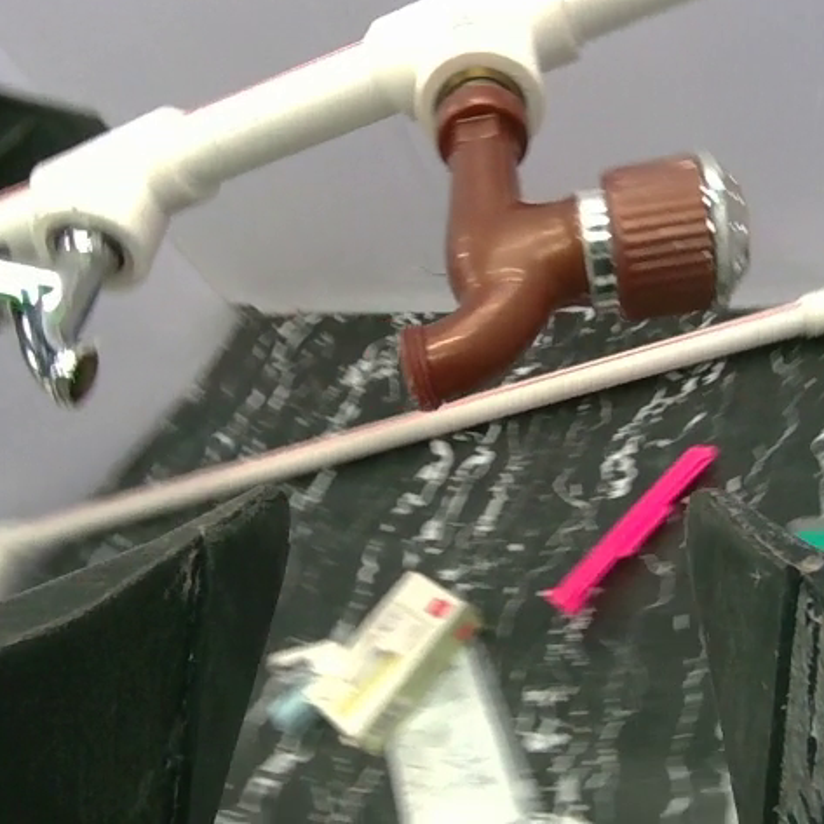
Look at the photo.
### Suppose we store range-from-camera for the brown faucet and the pink strip. Which gets the maximum of the two ranges, the brown faucet or the pink strip?
the pink strip

### If the image were cropped to keep only x >= width / 2, would the pink strip be cut out?
no

### Which vertical edge of the picture, left or right, is nearest to the pink strip?
right

### If a marble started at the brown faucet and rolled straight toward the left edge of the photo, would it cross the photo's centre line?
yes

### Suppose a laser rangefinder on the camera measures both. Which reflection returns sooner, the pink strip or the brown faucet?
the brown faucet

### Which of the brown faucet or the pink strip sits with a smaller gap to the image's upper border?
the brown faucet

